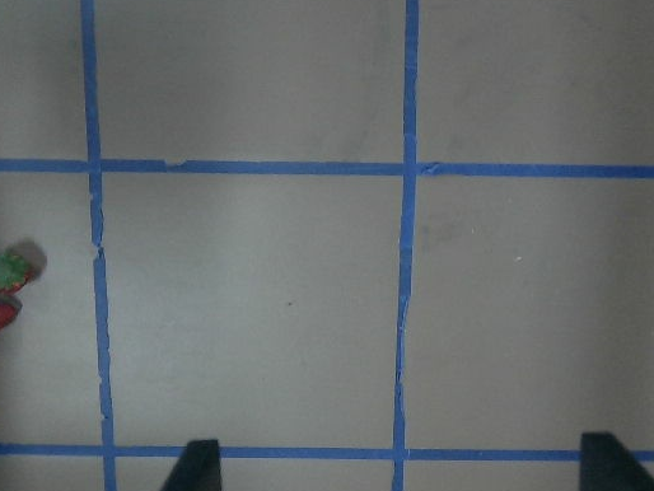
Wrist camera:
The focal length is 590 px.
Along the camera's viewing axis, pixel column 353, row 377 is 48.7 cm out.
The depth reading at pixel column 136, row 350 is 48.8 cm.
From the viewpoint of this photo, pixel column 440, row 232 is 46.3 cm away.
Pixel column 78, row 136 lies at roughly 45.9 cm from the camera.
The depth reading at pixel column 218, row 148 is 45.7 cm.
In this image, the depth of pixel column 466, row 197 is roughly 45.8 cm.
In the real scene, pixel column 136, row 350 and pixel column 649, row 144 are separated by 43.7 cm, point to point.
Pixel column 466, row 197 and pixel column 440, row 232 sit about 3.3 cm from each other.
